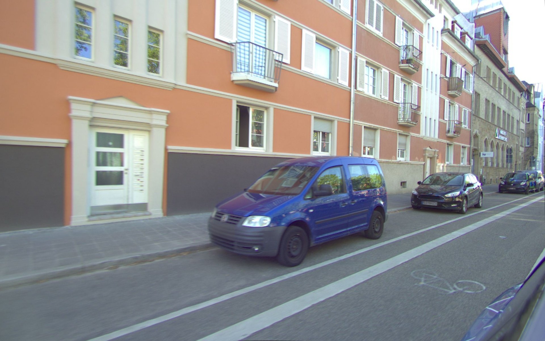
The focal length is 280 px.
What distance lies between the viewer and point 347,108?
12.8 meters

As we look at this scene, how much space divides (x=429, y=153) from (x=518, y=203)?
240 inches

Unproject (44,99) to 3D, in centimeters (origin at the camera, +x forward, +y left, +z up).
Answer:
(586, 467, 135)

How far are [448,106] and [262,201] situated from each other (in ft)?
70.8

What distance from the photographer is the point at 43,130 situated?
5874 millimetres

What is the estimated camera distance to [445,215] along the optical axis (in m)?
9.28

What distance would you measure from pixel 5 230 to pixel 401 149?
17442 millimetres

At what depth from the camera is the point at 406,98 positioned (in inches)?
683

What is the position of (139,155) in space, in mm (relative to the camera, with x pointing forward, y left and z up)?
(7303, 3361, 297)

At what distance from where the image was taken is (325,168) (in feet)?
17.4

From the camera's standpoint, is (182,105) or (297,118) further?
(297,118)

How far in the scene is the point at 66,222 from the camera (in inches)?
243

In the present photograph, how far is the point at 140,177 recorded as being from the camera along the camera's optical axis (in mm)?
7351

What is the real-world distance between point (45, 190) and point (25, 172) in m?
0.48

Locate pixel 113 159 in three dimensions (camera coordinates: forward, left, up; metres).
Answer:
(6.97, 3.85, 0.18)

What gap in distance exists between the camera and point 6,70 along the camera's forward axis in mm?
5495

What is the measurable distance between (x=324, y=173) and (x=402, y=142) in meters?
13.2

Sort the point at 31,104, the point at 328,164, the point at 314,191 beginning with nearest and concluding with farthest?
the point at 314,191 < the point at 328,164 < the point at 31,104

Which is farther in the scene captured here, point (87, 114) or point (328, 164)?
point (87, 114)

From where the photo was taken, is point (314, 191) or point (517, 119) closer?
point (314, 191)

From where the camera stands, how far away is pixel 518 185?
2011 centimetres

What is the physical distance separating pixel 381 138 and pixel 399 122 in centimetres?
225

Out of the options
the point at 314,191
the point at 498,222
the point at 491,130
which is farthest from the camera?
the point at 491,130
